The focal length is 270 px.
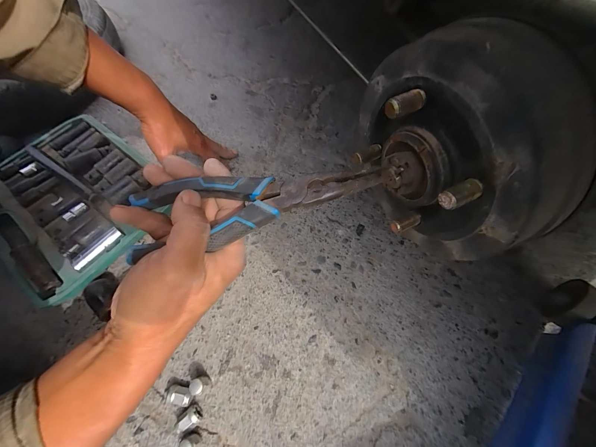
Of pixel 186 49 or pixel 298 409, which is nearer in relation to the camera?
pixel 298 409

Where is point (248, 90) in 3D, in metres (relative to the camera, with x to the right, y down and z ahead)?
(-0.114, -0.307, 0.626)

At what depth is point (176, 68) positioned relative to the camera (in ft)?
2.211

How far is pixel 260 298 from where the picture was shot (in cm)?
41.0

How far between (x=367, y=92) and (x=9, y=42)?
1.072 ft

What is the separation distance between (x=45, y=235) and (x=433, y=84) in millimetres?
567

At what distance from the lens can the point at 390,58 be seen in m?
0.199

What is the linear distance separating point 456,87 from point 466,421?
1.257 feet

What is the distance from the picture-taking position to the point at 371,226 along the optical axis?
17.81 inches

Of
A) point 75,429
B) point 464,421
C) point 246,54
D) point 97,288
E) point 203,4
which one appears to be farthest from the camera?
point 203,4

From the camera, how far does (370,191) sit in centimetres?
48.1

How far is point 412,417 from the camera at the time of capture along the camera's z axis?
1.105 ft

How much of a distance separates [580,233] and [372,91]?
472 mm

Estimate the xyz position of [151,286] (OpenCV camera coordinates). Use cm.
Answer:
(-8.7, 3.8, 16.1)

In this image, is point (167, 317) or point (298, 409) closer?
point (167, 317)

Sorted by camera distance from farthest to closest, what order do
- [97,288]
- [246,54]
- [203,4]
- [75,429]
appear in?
[203,4]
[246,54]
[97,288]
[75,429]

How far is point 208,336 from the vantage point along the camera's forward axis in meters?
0.389

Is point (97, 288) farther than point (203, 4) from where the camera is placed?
No

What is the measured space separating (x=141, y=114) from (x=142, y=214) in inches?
8.93

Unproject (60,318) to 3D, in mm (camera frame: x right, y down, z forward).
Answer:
(-355, 142, 404)

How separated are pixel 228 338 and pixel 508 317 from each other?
39.8 cm

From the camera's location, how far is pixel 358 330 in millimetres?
386

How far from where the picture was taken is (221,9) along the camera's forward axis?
78.2 centimetres
